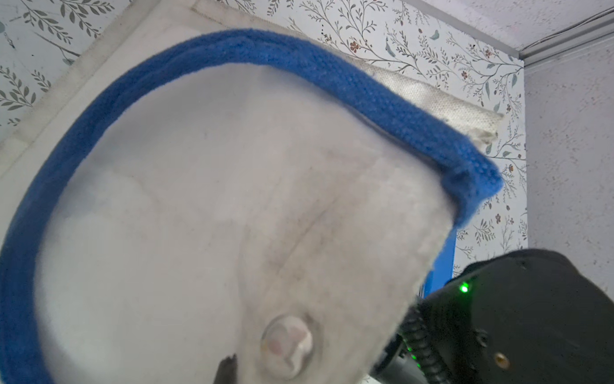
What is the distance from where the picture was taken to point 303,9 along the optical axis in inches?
16.23

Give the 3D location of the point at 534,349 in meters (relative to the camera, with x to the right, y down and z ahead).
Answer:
(0.072, 0.048, 0.112)

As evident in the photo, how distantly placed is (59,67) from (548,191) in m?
0.874

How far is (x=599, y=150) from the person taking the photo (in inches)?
27.77

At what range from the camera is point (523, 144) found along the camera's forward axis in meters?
0.707

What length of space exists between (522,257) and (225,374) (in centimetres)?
12.6

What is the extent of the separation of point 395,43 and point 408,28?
0.041m

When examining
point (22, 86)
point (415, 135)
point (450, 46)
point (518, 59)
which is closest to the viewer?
point (415, 135)

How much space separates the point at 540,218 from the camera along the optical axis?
732 mm

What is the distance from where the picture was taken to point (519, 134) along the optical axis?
0.694m

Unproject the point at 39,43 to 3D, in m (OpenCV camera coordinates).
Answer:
(-0.248, -0.131, 0.237)

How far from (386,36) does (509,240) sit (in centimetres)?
42.6

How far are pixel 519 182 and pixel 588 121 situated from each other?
177 mm

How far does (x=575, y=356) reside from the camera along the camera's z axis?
0.392 feet

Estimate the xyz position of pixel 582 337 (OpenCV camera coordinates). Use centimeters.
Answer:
(9.0, 4.6, 11.9)

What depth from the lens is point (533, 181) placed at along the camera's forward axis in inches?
28.26

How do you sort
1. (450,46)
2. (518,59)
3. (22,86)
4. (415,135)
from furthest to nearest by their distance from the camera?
1. (518,59)
2. (450,46)
3. (22,86)
4. (415,135)

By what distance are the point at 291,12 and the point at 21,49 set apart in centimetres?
30.5

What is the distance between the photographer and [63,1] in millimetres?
252

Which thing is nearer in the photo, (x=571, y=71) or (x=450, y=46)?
(x=450, y=46)

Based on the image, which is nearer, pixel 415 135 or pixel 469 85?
pixel 415 135

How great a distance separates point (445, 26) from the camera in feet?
1.917
